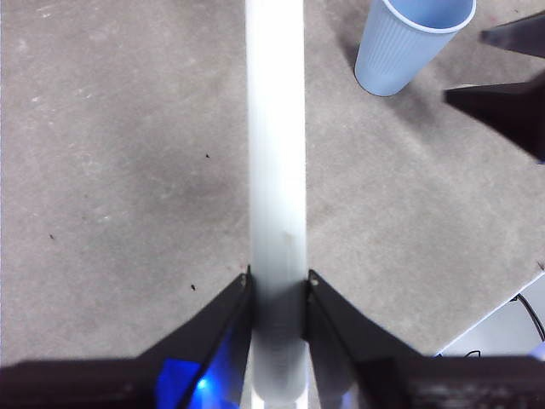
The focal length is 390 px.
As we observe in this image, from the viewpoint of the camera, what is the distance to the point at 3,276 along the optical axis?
0.308 metres

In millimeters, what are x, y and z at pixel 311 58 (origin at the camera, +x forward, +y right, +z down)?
(411, 34, -156)

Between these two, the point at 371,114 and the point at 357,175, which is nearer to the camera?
the point at 357,175

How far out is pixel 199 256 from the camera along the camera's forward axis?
330 mm

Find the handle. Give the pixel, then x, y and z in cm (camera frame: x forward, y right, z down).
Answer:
[277, 187], at (11.6, -0.1, -0.5)

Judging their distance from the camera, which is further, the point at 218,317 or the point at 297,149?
the point at 297,149

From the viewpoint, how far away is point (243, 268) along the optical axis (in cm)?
33.1

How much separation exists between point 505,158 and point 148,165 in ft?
1.157

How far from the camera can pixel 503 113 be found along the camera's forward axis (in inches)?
9.46

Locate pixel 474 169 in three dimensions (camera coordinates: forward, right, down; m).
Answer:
(0.389, 0.196, -0.036)

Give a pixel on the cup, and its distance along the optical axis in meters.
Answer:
[407, 43], 0.317 meters

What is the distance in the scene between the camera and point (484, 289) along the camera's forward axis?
0.349 meters

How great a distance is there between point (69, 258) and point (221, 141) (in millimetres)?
165

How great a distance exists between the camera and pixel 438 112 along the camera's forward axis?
1.335ft

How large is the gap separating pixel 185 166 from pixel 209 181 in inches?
1.02

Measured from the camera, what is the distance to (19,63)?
14.58 inches

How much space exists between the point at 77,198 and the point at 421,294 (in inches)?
12.24

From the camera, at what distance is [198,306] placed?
317 mm
